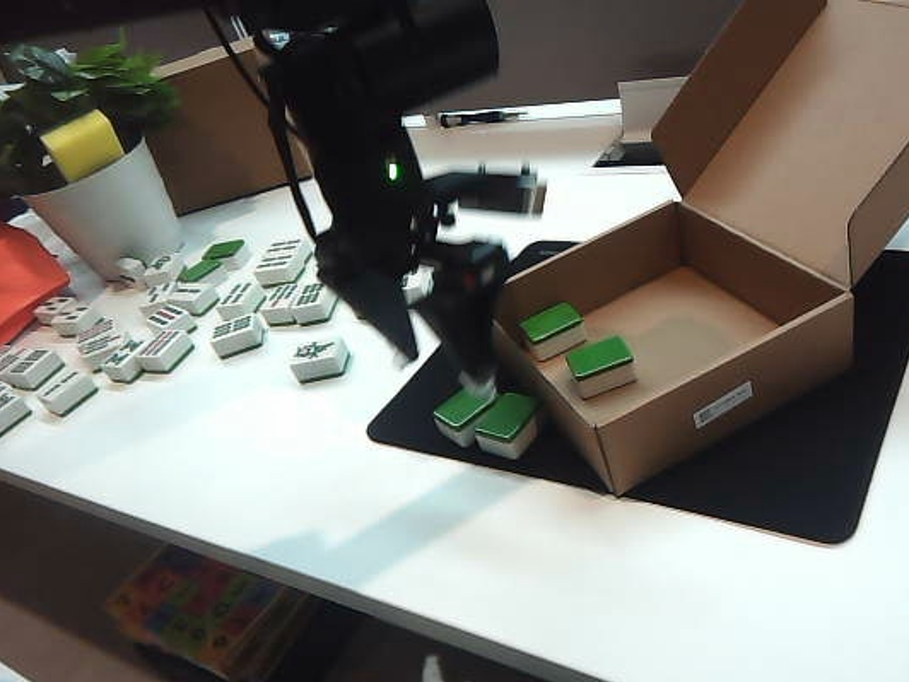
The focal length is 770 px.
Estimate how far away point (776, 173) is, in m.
0.572
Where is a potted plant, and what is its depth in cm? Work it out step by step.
Location: (113, 209)
Edges: (71, 61), (76, 251)
Apparent size = sqrt((76 - 71)**2 + (251 - 61)**2) = 190 px
True size ~ 21.6 cm
Depth = focal length * true size / apparent size = 770 * 21.6 / 190 = 87.5 cm
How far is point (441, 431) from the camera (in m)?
0.585
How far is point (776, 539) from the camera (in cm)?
43.6
